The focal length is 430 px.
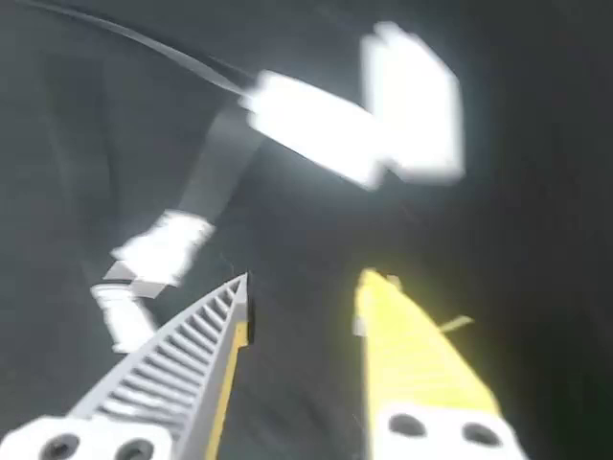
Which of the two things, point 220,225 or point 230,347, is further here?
point 220,225

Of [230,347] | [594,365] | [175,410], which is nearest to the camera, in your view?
[175,410]

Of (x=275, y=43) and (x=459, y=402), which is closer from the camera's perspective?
(x=459, y=402)

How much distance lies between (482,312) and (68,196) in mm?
238

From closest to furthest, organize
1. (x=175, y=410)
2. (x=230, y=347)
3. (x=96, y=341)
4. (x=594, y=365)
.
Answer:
(x=175, y=410)
(x=230, y=347)
(x=594, y=365)
(x=96, y=341)

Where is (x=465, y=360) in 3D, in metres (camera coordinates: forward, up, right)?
(0.229, -0.071, 0.089)

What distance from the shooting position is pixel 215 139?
0.25m

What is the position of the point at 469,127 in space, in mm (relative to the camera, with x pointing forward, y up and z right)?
(232, 51, 93)

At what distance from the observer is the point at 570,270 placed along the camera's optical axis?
0.741 ft

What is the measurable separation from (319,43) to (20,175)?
18.9 cm

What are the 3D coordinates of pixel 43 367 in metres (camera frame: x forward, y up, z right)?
(0.250, -0.082, -0.144)

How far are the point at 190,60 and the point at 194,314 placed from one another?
0.609ft

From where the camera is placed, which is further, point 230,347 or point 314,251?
point 314,251

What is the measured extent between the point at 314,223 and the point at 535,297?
12.1 centimetres

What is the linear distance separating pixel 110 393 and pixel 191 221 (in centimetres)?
16.7

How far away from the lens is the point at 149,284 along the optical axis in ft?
0.81

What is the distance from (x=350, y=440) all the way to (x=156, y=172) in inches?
7.11

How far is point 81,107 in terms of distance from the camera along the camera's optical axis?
0.835 feet

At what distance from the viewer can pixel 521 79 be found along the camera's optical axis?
0.23m

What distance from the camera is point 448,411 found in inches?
3.01

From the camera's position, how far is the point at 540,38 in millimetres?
230

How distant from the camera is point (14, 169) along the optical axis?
25.8 cm

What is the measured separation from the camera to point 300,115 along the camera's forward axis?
24.1cm
